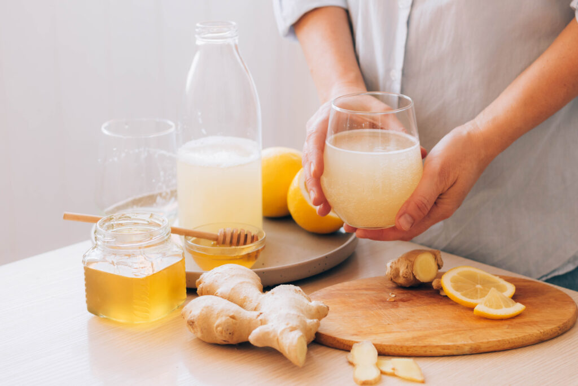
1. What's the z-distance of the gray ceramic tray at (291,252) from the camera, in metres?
Estimated at 0.893 metres.
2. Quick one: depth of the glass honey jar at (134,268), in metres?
I'd estimate 0.770 metres.
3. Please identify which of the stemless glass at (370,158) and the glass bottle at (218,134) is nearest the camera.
The stemless glass is nearer the lens.
